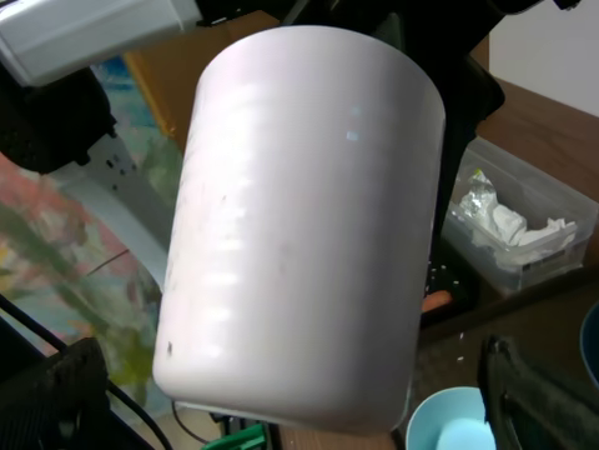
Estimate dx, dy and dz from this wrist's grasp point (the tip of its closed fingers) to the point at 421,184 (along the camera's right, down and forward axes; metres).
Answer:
(0.032, -0.044, 0.001)

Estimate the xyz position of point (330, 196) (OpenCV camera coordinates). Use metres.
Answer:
(0.006, -0.006, 0.084)

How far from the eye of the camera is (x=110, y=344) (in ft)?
4.355

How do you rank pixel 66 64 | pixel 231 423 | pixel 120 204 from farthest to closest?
pixel 231 423
pixel 120 204
pixel 66 64

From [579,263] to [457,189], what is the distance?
24.9 centimetres

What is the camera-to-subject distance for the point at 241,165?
0.087 metres

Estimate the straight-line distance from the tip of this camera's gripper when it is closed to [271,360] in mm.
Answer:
21

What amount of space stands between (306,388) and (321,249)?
0.026m

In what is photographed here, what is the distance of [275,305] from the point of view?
3.11 inches

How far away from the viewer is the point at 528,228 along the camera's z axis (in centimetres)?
62.2

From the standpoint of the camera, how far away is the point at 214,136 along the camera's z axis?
0.094 metres

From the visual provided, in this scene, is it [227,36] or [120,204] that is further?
[227,36]

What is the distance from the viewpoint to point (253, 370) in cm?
7.6

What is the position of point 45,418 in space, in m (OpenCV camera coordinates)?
(-0.047, 0.036, 0.072)

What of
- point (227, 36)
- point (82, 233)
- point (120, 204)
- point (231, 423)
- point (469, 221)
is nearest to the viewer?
point (120, 204)

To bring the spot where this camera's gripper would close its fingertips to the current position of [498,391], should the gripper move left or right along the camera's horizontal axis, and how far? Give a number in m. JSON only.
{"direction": "right", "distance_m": 0.045}

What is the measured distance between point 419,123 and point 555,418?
0.065 metres

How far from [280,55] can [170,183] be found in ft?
3.341

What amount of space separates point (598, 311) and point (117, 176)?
0.528 m

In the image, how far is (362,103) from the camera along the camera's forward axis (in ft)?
0.296

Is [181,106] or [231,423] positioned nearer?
[231,423]

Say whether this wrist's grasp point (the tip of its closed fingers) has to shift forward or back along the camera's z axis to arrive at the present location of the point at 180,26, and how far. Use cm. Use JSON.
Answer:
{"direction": "forward", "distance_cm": 16.1}

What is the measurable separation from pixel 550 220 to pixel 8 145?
62.8 cm

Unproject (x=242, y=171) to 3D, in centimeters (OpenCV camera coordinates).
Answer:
(-1.2, -1.1, 8.6)

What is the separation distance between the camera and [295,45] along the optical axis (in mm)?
92

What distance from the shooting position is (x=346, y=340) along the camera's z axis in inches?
3.10

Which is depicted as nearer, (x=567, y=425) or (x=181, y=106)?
(x=567, y=425)
